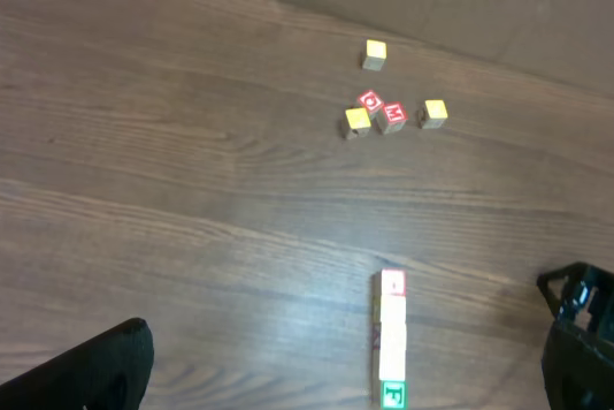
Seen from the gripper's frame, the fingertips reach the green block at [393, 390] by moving 0.056 m to the right, 0.285 m down and 0.206 m forward.
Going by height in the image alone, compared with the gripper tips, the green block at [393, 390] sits lower.
